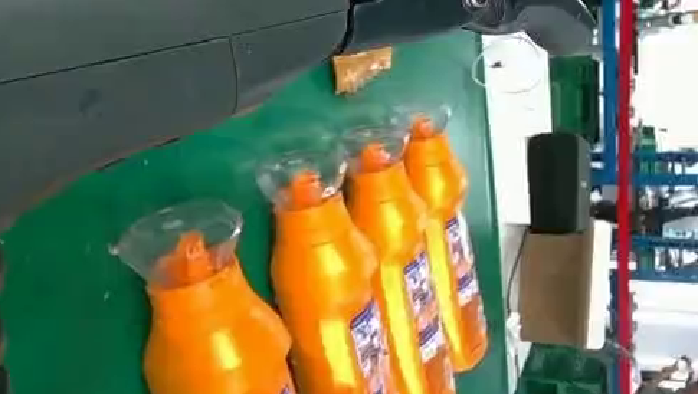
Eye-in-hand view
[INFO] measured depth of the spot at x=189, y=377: 34 cm
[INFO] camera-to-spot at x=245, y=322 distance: 35 cm
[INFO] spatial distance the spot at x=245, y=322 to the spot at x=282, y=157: 17 cm
